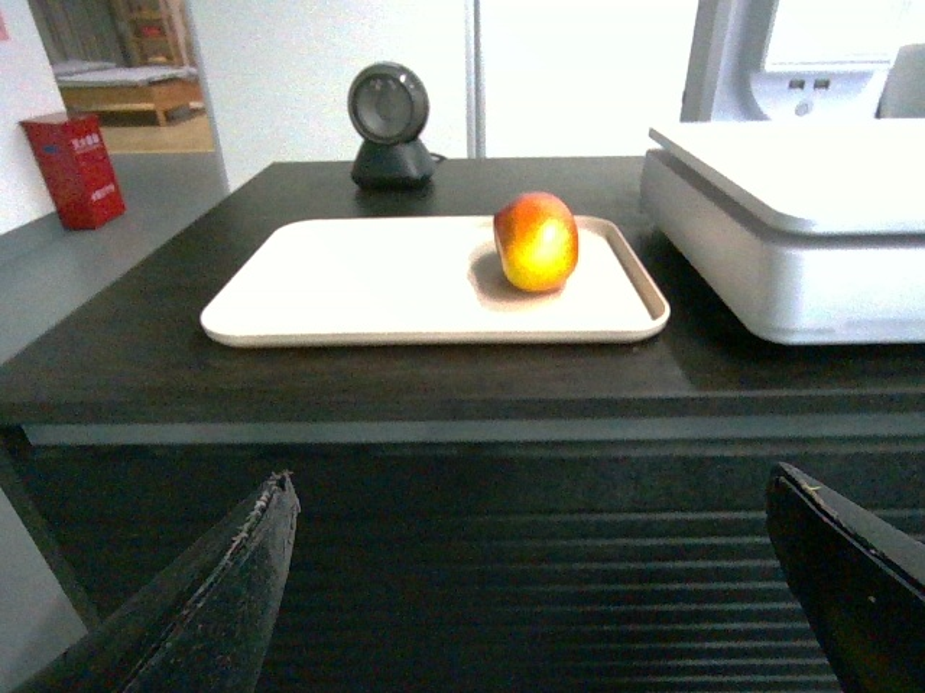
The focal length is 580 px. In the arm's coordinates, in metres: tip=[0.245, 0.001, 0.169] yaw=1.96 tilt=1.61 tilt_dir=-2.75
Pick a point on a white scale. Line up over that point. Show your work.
White scale: at (788, 231)
Going straight down, the gripper lands: below the picture
Error right in the picture ~ 0.156 m
Error up in the picture ~ 0.216 m
Picture right, in the arm's axes = (cos(yaw), sin(yaw)) = (cos(1.96), sin(1.96)) = (-0.379, 0.925)
Picture up, in the arm's axes = (-sin(yaw), cos(yaw)) = (-0.925, -0.379)
Move = error right * picture right + error up * picture up = 0.156 * (-0.379, 0.925) + 0.216 * (-0.925, -0.379) = (-0.259, 0.062) m
Target = tip + move = (0.245, 0.001) + (-0.259, 0.062) = (-0.014, 0.063) m
Length of the move = sqrt((-0.259)**2 + 0.062**2) = 0.266 m
Lined up before moving (within 0.02 m)? 0.266 >= 0.02, so no
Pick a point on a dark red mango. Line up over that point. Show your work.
Dark red mango: at (536, 243)
Going straight down, the gripper lands: below the picture
Error right in the picture ~ 0.035 m
Error up in the picture ~ 0.306 m
Picture right, in the arm's axes = (cos(yaw), sin(yaw)) = (cos(1.96), sin(1.96)) = (-0.379, 0.925)
Picture up, in the arm's axes = (-sin(yaw), cos(yaw)) = (-0.925, -0.379)
Move = error right * picture right + error up * picture up = 0.035 * (-0.379, 0.925) + 0.306 * (-0.925, -0.379) = (-0.296, -0.084) m
Target = tip + move = (0.245, 0.001) + (-0.296, -0.084) = (-0.051, -0.083) m
Length of the move = sqrt((-0.296)**2 + (-0.084)**2) = 0.308 m
Lined up before moving (within 0.02 m)? 0.308 >= 0.02, so no
